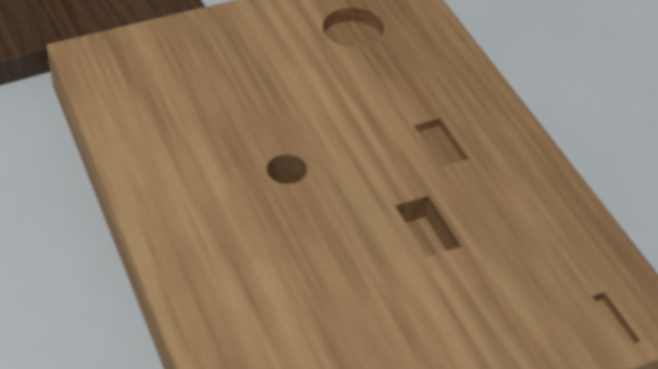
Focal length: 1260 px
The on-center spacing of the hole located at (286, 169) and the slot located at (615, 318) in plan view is 0.10 m.
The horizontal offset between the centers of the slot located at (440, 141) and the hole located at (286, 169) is 0.05 m.
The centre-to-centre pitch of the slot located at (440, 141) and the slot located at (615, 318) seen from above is 0.08 m.
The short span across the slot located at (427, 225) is 0.01 m.
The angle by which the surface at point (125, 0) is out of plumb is 90 deg.
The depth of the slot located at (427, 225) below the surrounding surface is 0.01 m.
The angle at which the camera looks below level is 47 deg.
